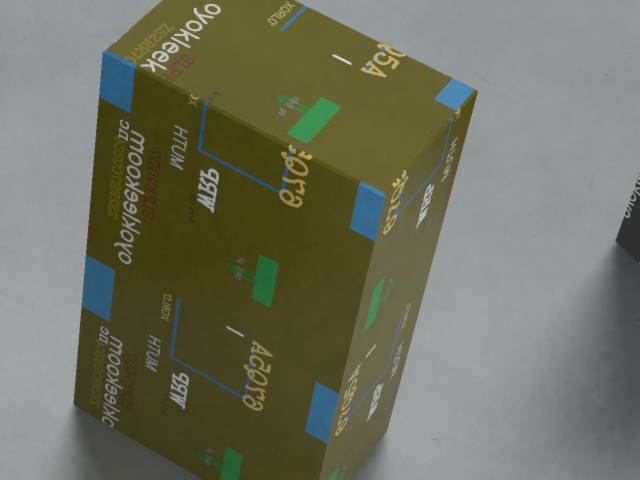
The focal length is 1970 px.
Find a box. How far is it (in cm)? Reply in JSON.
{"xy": [260, 235], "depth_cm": 58.7}
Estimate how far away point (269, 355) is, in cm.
61.8
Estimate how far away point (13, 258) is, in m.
0.737
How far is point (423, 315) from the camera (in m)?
0.747
